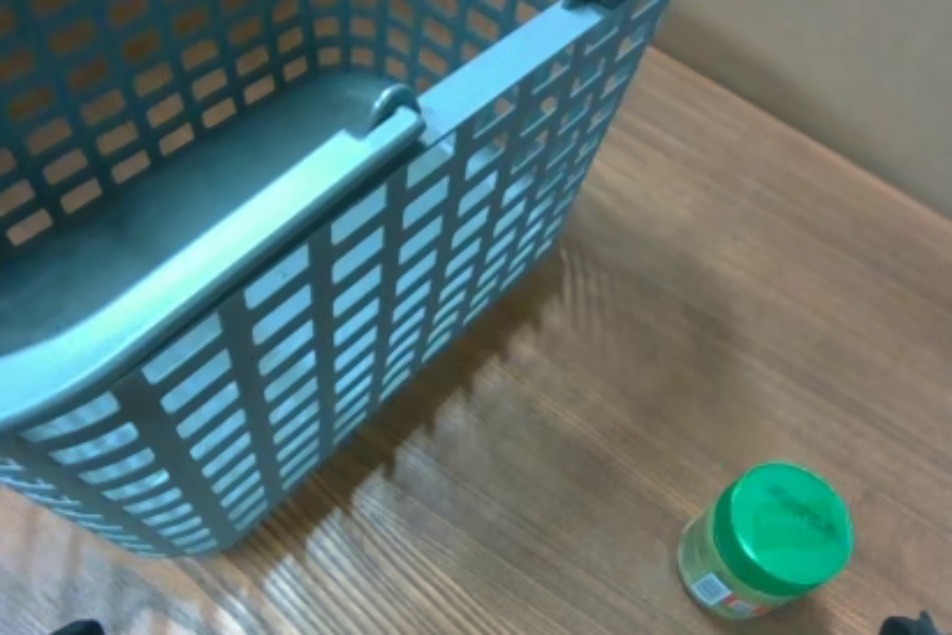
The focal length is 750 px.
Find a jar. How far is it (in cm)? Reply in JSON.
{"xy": [767, 543], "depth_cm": 37.4}
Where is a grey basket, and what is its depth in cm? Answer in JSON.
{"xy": [151, 205], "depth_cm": 50.5}
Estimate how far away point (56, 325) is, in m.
0.458
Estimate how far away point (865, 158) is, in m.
0.649
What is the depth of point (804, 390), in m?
0.525
